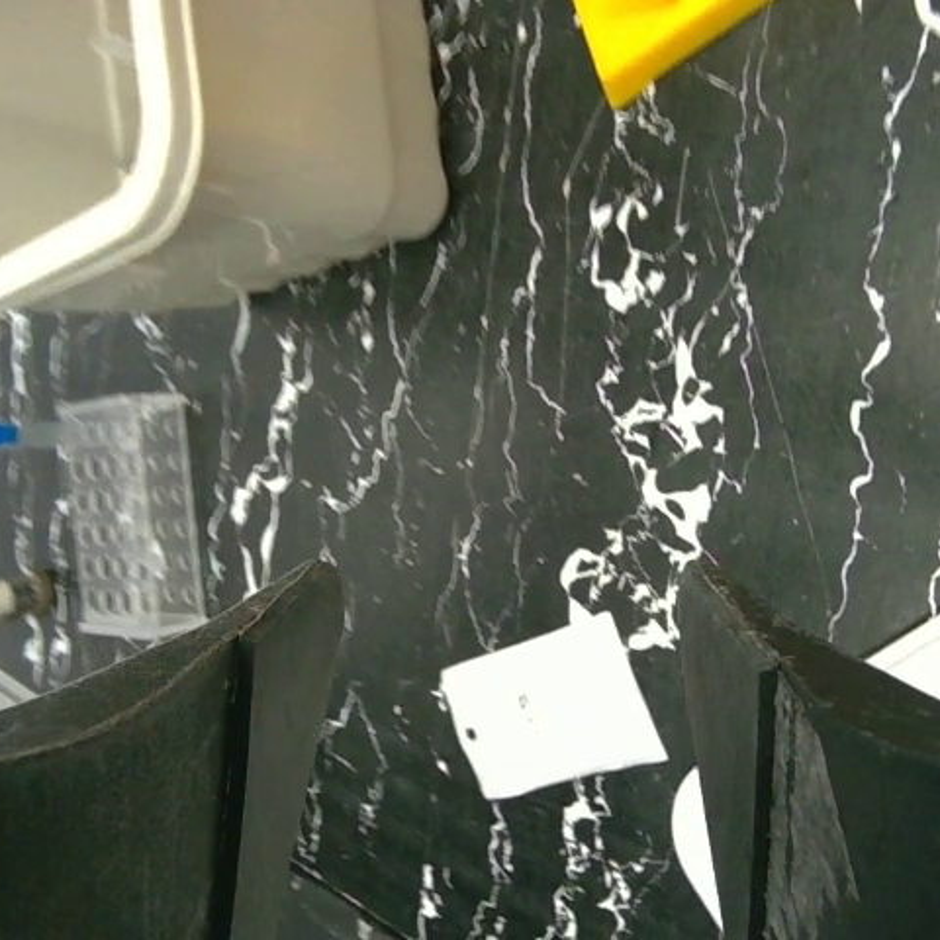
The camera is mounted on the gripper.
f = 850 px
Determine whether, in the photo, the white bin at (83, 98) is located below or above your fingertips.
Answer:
The white bin at (83, 98) appears above the fingertips in the photo.
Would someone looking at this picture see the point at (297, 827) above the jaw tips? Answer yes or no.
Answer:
No.
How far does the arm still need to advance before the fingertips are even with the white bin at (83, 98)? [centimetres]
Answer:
32.2 cm from the fingertips.
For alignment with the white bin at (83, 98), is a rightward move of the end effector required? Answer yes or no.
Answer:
No.
